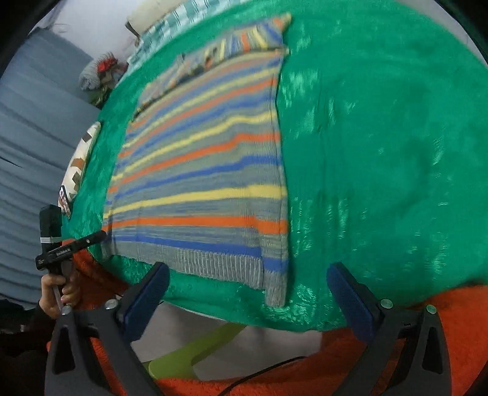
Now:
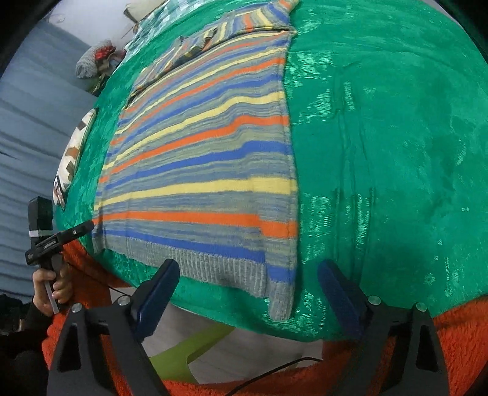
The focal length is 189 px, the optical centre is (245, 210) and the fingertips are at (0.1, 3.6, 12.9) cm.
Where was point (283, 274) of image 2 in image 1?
[276, 265]
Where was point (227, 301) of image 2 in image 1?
[230, 295]
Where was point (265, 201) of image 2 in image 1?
[261, 205]
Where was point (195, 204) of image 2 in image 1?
[201, 209]
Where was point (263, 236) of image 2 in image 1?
[260, 234]
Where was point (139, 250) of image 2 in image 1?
[149, 253]
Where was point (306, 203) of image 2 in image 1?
[295, 205]
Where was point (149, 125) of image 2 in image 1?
[156, 140]
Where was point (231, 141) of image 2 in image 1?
[231, 155]
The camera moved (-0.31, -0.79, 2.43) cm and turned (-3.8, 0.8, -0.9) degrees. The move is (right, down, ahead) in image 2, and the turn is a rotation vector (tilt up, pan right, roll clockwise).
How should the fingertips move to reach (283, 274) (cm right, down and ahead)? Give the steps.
Same point in image 1: (276, 265)
Lens distortion: small
Without the rotation = (276, 265) rotated by (3.8, -0.8, 0.9) degrees = (272, 252)
Parallax in y = 252 − 274 = -22 px
Pixels from centre = 252 − 210 = 42 px
Depth = (focal length × move down − pixels from centre × move ahead) / parallax = (189 × (-0.79) − 42 × 2.43) / (-22) = (-149.31 − 102.06) / (-22) = -251.37 / (-22) = 11.4 cm
Right of the camera ≈ 2.4 cm
Down from the camera ≈ 4.1 cm
From the fingertips = (right, down, depth) − fingertips = (2.4, 4.1, 11.4) − (0.1, 3.6, 12.9) = (2.3, 0.5, -1.5) cm
Between the fingers? maybe
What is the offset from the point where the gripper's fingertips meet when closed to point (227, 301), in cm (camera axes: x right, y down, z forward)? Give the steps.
Same point in image 1: (230, 295)
Lens distortion: small
Without the rotation = (230, 295) rotated by (3.8, -0.8, 0.9) degrees = (227, 280)
Parallax in y = 280 − 301 = -21 px
Pixels from centre = 280 − 210 = 70 px
Depth = (focal length × move down − pixels from centre × move ahead) / parallax = (189 × (-0.79) − 70 × 2.43) / (-21) = (-149.31 − 170.1) / (-21) = -319.41 / (-21) = 15.2 cm
Right of the camera ≈ -1.5 cm
Down from the camera ≈ 8.1 cm
From the fingertips = (right, down, depth) − fingertips = (-1.5, 8.1, 15.2) − (0.1, 3.6, 12.9) = (-1.6, 4.5, 2.3) cm
Between the fingers? no
